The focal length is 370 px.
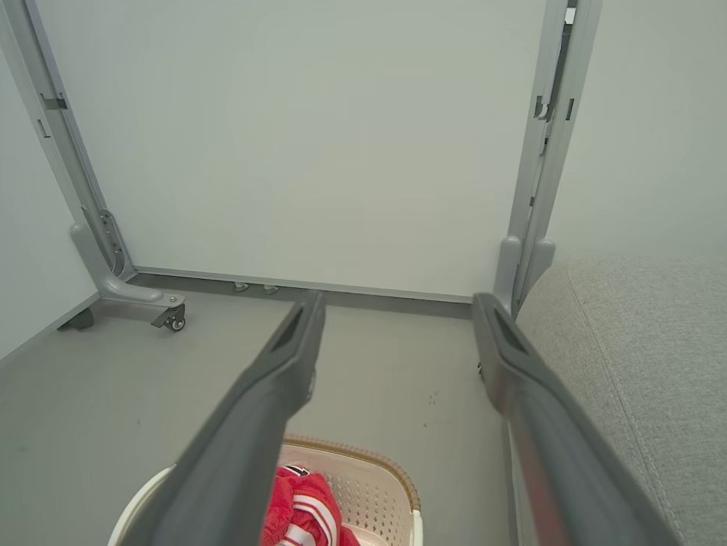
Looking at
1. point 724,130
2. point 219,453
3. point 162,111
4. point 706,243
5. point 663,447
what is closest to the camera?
point 219,453

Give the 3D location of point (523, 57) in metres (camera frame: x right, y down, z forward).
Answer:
(0.265, -0.356, 0.594)

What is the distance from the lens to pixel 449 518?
1.687 ft

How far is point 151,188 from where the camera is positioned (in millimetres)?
878

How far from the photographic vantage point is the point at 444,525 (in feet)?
1.667

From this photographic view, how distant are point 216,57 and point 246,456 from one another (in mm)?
809

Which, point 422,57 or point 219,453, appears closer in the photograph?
point 219,453

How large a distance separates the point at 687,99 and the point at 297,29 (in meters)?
0.665

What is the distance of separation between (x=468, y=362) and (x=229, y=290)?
2.188 ft

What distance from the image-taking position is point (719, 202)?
62.5cm

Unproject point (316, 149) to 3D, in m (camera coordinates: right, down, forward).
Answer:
(-0.094, -0.247, 0.748)

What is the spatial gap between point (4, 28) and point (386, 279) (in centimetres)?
85.3

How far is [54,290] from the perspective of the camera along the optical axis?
0.799 metres

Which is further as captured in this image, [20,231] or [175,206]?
[175,206]

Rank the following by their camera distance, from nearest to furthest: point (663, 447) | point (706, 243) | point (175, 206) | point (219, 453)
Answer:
point (219, 453)
point (663, 447)
point (706, 243)
point (175, 206)

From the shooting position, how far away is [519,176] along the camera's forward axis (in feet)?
2.254

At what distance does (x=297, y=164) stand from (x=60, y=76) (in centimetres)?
53.6

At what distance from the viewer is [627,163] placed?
0.630 meters

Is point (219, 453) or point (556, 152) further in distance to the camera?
point (556, 152)

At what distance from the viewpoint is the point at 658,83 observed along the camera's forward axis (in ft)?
1.847

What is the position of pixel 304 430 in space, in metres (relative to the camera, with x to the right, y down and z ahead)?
(-0.101, 0.273, 0.651)

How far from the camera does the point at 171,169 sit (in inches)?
33.12

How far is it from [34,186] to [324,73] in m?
0.606
